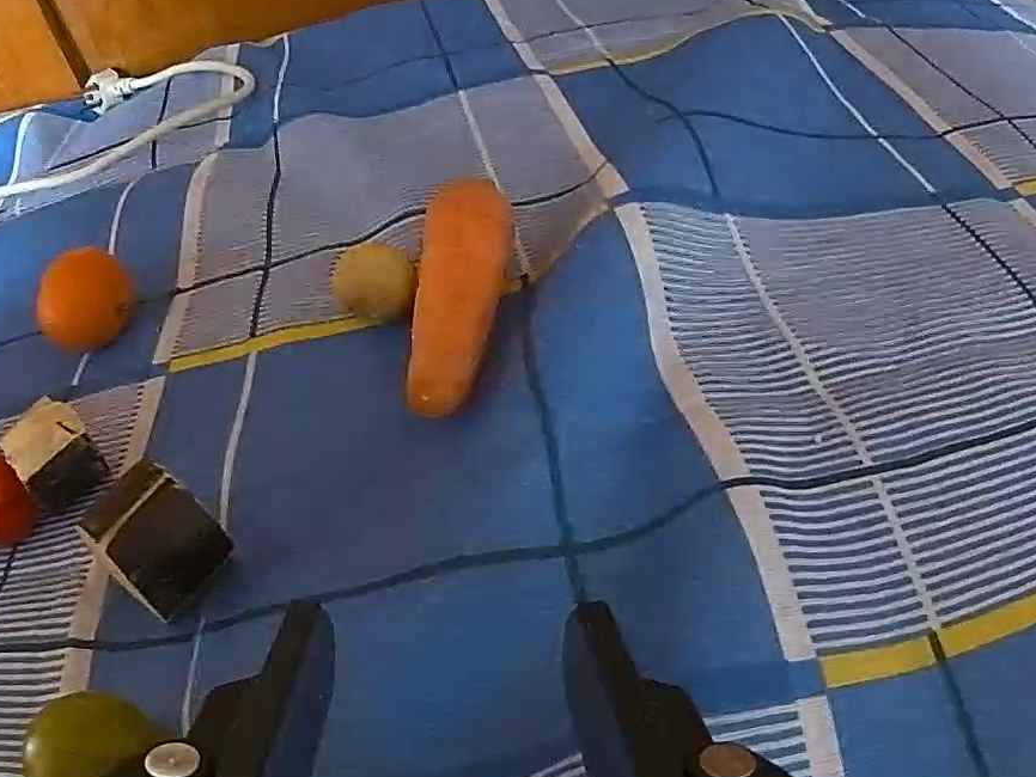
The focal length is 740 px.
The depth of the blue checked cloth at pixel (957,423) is 15.6 cm.
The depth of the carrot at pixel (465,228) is 21.9 cm.
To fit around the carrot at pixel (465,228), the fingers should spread 2.3 cm.
